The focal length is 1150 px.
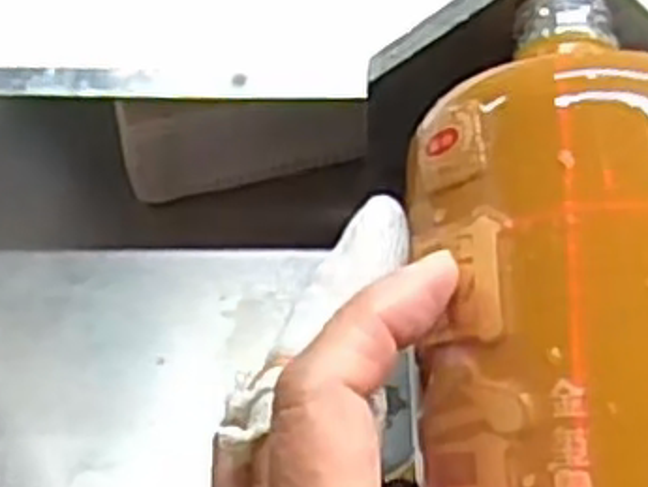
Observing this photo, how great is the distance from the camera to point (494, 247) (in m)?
0.25

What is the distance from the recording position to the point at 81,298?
1.292 ft

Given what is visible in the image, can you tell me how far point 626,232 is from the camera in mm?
241

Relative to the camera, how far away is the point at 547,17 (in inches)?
11.69

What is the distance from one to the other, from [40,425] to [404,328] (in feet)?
0.57

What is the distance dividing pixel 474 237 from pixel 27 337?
0.19 metres

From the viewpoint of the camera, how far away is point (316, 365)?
22.9 cm

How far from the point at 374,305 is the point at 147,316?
6.51 inches

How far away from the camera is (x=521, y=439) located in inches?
9.27

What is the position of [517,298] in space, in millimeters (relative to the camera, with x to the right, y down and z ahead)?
(40, 11, 244)

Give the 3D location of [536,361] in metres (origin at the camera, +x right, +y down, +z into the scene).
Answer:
(0.043, 0.024, 0.238)

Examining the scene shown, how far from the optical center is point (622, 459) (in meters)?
0.23

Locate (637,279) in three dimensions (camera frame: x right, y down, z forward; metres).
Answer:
(0.063, 0.007, 0.238)

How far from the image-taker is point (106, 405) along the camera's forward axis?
37.1cm

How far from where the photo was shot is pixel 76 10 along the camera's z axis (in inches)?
15.21
